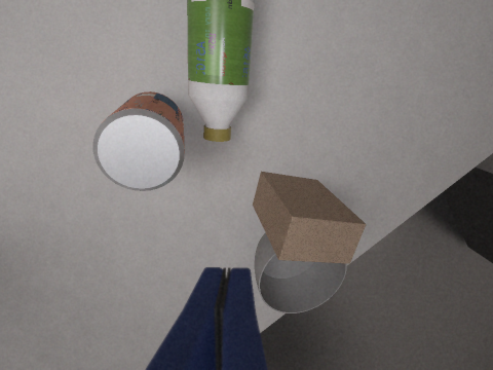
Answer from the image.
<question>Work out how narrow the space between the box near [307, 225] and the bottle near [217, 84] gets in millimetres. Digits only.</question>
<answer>69</answer>
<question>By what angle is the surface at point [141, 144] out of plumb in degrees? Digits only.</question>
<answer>90</answer>
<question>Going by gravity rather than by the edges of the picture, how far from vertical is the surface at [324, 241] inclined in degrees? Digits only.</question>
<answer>90</answer>
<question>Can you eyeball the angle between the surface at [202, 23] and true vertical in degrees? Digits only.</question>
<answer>53</answer>
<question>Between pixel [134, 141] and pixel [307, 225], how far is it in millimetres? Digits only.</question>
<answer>172</answer>
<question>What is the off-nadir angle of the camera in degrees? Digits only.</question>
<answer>26</answer>
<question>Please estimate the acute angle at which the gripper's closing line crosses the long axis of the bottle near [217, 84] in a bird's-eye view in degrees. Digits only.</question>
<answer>86</answer>
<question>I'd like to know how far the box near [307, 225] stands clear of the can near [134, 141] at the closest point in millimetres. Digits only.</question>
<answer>111</answer>
